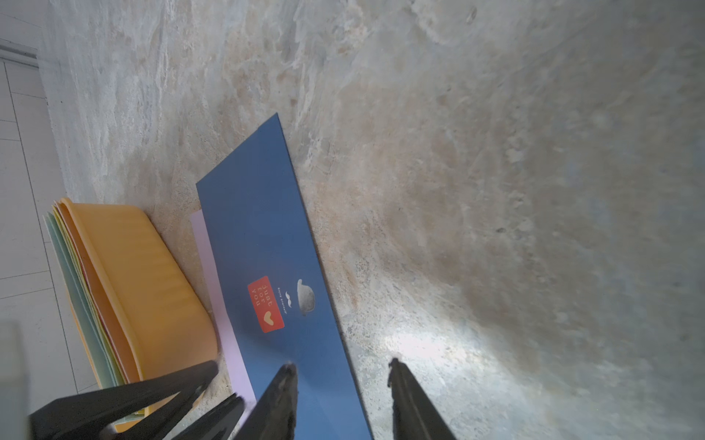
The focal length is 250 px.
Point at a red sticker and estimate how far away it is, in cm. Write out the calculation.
Position in the image: (263, 298)
Edge pixels: (256, 281), (274, 329)
Size in pixels = √((274 - 256)² + (329 - 281)²) = 51 px
Real size ≈ 3.8 cm
Distance from the camera = focal length · real size / size in pixels = 250 · 3.8 / 51 = 18.6 cm
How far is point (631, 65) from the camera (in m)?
0.08
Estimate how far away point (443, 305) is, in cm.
11.8
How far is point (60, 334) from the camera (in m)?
0.58
